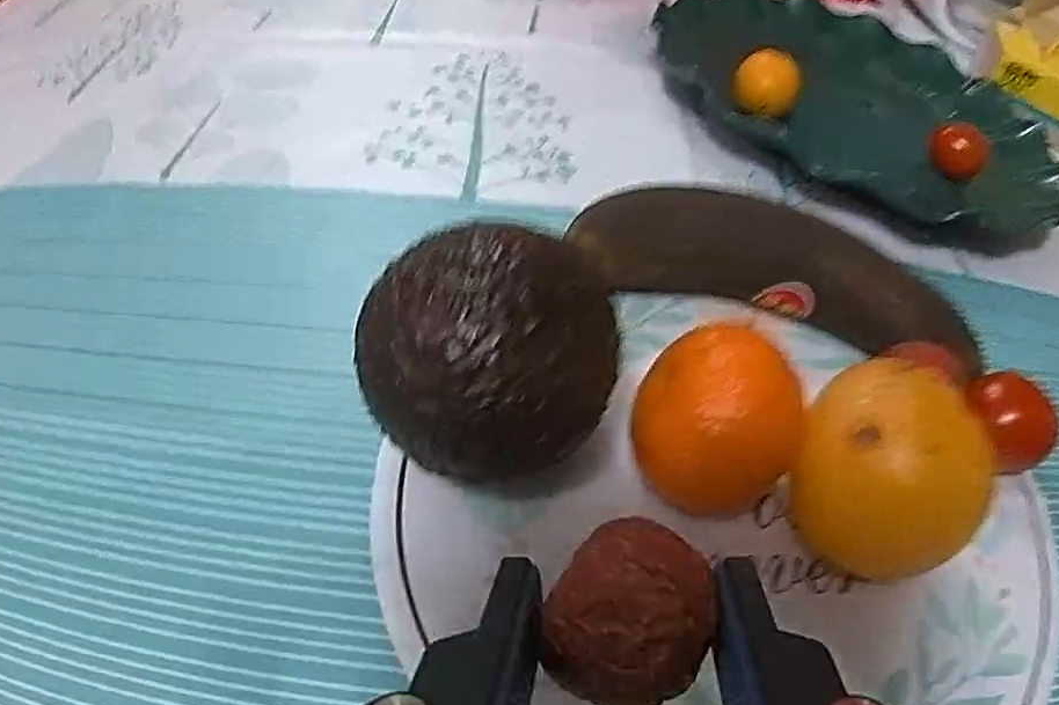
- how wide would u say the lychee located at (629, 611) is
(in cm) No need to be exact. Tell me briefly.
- The width across the lychee located at (629, 611) works out to 3 cm.
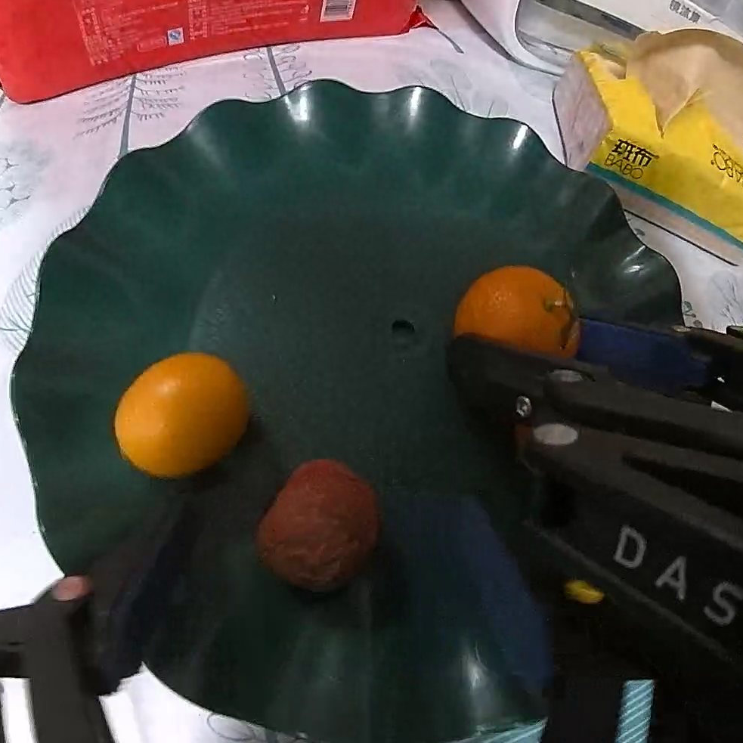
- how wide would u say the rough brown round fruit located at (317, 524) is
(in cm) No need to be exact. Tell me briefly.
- The width across the rough brown round fruit located at (317, 524) works out to 3 cm.
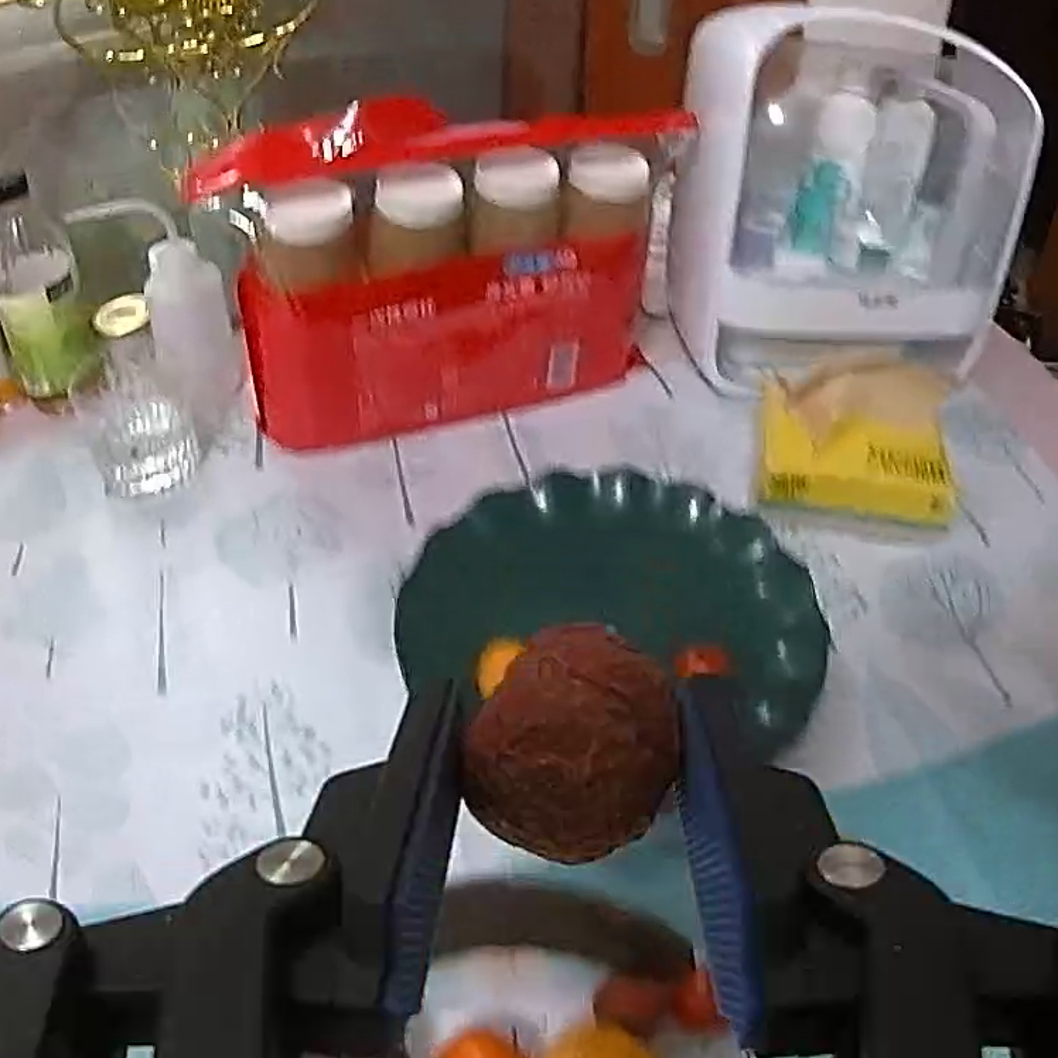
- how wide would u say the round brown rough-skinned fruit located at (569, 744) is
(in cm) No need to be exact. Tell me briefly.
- The width across the round brown rough-skinned fruit located at (569, 744) works out to 3 cm.
